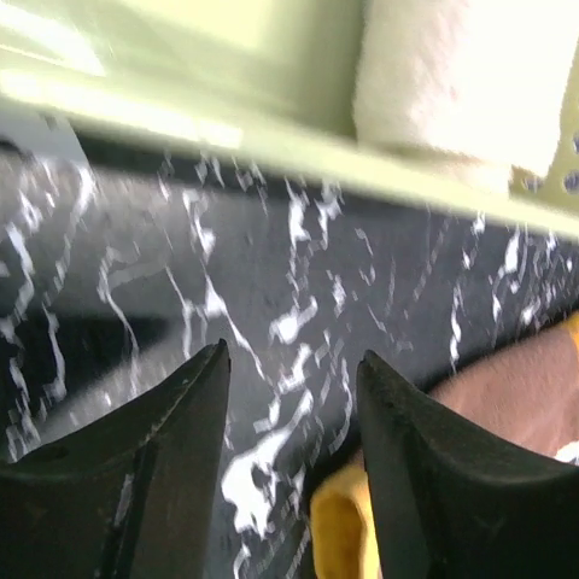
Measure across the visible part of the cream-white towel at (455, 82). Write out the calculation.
True span ≈ 6.2 cm
Edge pixels: (358, 69), (563, 98)
Span in the image = √((563 − 358)² + (98 − 69)²) = 207 px
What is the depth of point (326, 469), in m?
0.220
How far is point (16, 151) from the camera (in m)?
0.121
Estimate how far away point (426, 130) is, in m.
0.144
